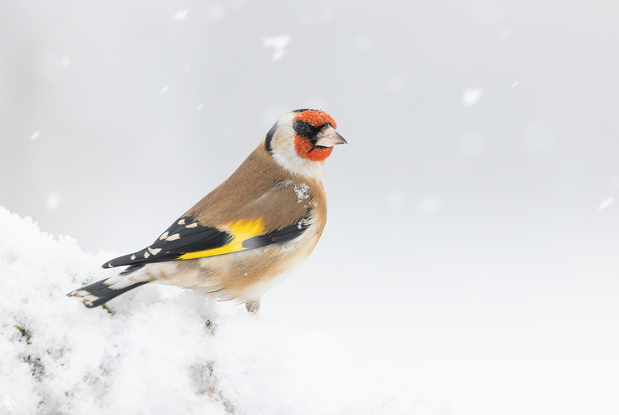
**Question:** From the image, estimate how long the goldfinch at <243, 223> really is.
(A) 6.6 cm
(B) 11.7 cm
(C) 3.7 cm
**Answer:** B

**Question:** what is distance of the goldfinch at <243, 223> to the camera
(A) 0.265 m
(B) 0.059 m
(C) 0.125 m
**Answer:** A

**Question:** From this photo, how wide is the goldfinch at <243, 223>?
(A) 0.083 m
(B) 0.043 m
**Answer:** B

